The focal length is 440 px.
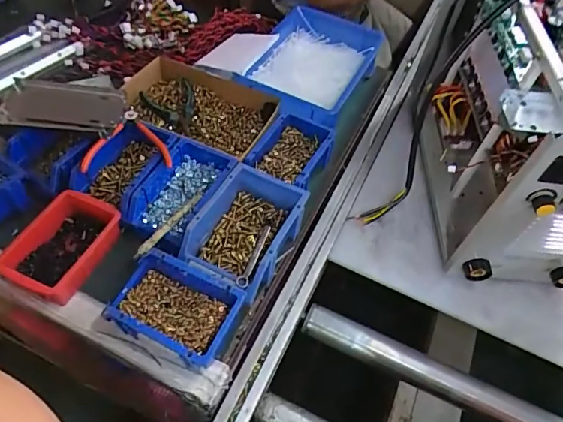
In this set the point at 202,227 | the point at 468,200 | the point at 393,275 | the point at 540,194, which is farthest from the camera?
the point at 468,200

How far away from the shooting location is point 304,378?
95.0 centimetres

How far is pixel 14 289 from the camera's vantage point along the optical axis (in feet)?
1.939

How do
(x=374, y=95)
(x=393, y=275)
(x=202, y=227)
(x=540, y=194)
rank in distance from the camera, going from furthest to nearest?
(x=374, y=95) > (x=393, y=275) > (x=202, y=227) > (x=540, y=194)

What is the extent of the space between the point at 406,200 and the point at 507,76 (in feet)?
0.797

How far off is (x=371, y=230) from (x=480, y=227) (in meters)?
0.186

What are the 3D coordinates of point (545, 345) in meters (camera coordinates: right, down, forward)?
(0.392, 0.200, 0.651)

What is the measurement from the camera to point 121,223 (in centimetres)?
64.0

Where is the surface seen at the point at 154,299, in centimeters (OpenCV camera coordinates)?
(-17.0, 11.8, 58.4)

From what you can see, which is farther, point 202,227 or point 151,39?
point 151,39

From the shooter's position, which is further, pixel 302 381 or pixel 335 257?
pixel 302 381

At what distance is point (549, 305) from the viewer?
66.9 cm

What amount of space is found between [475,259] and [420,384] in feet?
0.646

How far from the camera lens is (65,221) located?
2.143ft

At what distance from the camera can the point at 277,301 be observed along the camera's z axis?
64.5 centimetres

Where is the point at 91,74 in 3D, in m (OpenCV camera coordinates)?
(-0.378, -0.271, 0.873)

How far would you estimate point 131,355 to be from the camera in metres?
0.555

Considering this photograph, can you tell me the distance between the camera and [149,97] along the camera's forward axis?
81.6 centimetres

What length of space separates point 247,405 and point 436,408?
0.402m

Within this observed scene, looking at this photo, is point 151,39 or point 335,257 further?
point 151,39

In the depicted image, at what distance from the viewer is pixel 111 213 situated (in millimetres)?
626

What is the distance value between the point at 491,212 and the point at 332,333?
27.5 centimetres

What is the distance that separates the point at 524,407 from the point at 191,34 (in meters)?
0.904
